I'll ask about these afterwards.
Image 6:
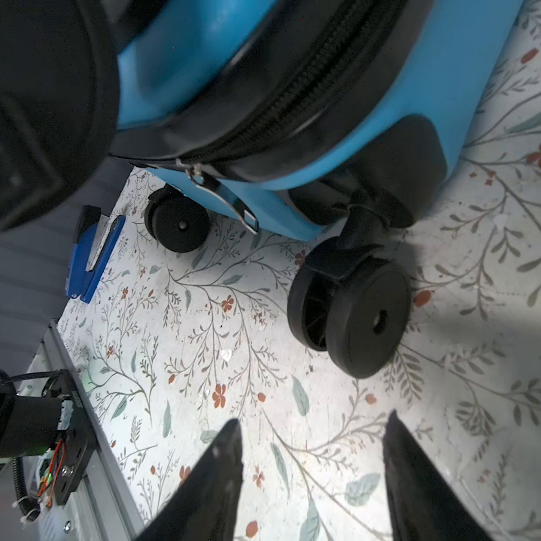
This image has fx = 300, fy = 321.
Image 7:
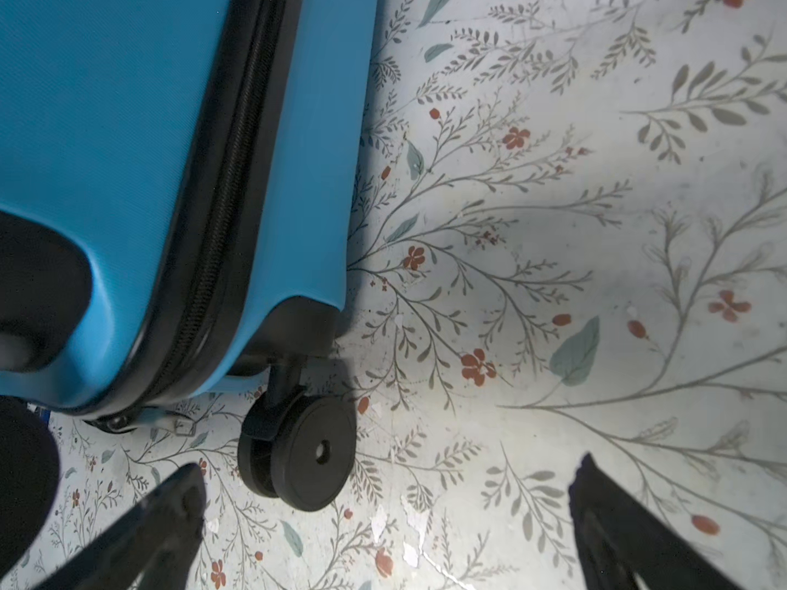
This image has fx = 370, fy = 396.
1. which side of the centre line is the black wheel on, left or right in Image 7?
Left
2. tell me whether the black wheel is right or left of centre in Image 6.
Right
